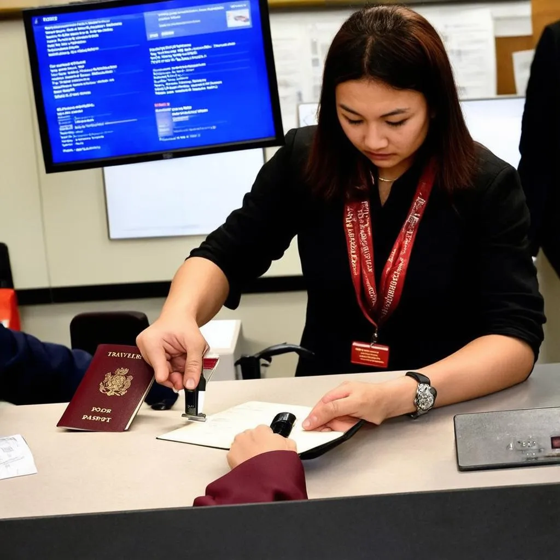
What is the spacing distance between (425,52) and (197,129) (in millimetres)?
1152

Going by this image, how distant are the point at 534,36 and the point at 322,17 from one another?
847 mm

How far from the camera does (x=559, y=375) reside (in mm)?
1525

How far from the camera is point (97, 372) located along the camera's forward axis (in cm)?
136

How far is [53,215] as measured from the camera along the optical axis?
3383 millimetres

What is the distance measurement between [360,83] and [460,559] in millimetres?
986

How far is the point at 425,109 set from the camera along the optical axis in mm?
1477

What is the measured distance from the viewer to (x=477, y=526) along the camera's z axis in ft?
2.09

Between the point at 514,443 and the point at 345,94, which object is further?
the point at 345,94

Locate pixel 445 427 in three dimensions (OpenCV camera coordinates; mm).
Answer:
(271, 242, 1284)

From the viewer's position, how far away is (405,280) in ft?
5.20

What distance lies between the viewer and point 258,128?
2.38 meters

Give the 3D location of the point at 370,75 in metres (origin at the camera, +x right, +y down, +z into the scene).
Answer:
(0.16, -0.37, 1.42)

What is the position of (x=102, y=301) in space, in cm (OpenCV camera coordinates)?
(-78, 10, 345)

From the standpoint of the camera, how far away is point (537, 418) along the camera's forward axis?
111 cm

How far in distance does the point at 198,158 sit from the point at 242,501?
259 centimetres

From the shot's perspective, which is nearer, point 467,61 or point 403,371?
point 403,371

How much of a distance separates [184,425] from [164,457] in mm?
143

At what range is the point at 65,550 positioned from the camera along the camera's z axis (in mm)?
636

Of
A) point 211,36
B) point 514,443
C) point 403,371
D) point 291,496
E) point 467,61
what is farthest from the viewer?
point 467,61

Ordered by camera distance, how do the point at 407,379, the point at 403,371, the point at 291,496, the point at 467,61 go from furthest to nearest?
the point at 467,61
the point at 403,371
the point at 407,379
the point at 291,496

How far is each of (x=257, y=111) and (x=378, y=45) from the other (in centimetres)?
98

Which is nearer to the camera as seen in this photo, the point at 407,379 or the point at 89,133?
the point at 407,379
